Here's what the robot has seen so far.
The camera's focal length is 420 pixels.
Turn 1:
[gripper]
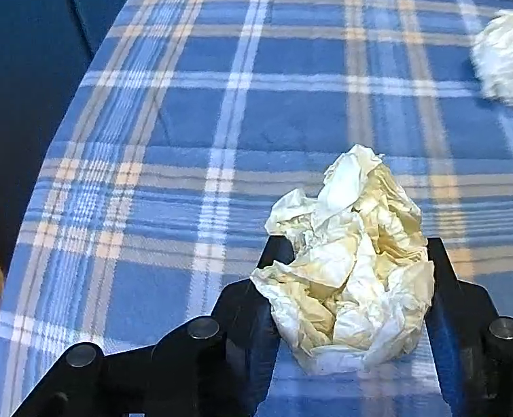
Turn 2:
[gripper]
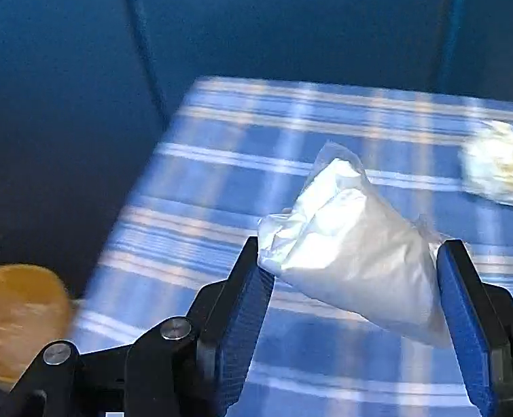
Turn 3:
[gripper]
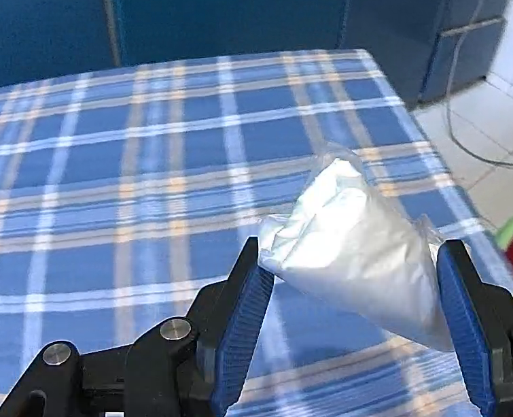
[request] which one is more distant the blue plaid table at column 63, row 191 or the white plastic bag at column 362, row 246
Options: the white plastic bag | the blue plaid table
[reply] the blue plaid table
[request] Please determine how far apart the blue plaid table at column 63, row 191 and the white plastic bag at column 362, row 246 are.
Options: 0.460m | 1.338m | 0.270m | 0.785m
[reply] 0.270m
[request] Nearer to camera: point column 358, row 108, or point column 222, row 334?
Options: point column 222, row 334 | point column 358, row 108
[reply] point column 222, row 334
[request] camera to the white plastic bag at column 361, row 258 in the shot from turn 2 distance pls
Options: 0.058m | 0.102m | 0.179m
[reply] 0.102m
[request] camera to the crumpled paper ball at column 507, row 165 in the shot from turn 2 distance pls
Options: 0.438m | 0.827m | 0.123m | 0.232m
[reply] 0.232m
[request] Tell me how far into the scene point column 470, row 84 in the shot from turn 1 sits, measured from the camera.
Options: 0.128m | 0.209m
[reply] 0.209m
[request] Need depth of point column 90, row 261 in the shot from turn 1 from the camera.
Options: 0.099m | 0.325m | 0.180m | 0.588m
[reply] 0.180m
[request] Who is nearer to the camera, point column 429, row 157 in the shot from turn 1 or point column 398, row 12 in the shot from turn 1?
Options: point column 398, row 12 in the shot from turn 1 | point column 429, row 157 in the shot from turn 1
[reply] point column 429, row 157 in the shot from turn 1
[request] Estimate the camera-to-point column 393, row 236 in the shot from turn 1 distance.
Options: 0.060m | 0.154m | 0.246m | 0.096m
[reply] 0.096m
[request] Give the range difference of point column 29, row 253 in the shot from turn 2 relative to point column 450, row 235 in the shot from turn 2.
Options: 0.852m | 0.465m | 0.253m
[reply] 0.465m
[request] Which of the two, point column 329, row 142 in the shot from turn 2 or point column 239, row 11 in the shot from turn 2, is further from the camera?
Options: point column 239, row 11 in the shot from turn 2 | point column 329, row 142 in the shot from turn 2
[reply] point column 239, row 11 in the shot from turn 2
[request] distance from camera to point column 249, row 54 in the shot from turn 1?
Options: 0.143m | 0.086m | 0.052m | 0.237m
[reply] 0.237m
